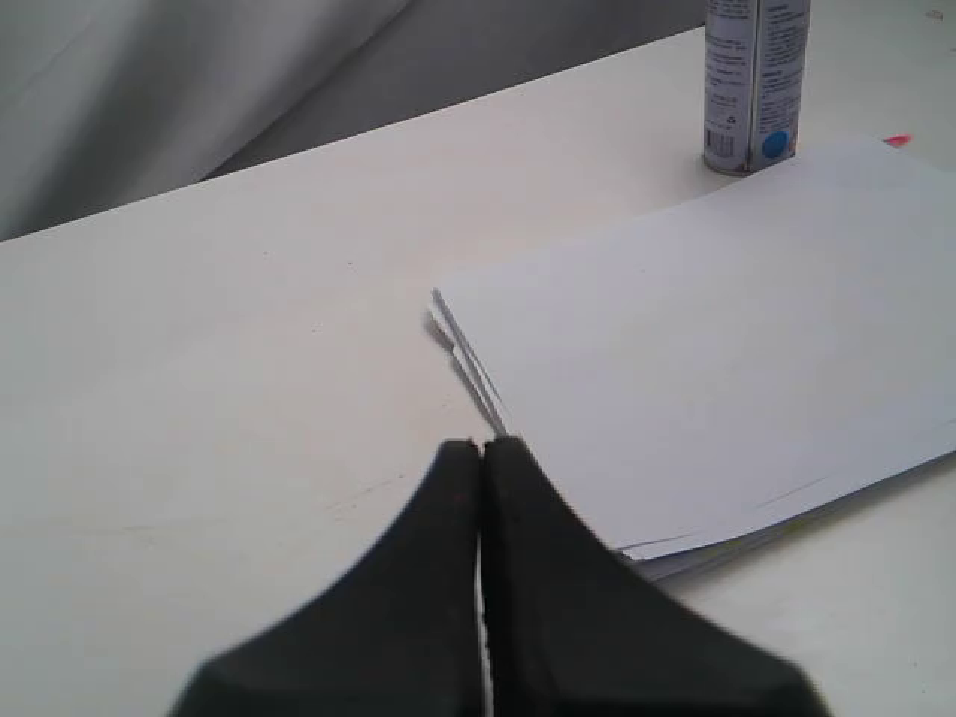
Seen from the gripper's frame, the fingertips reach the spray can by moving one hundred seventy-five millimetres right, fifty-one millimetres up and three hundred eighty-six millimetres forward.
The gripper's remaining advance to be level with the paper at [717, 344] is two hundred thirty-seven millimetres.
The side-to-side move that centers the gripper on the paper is one hundred eighteen millimetres right.
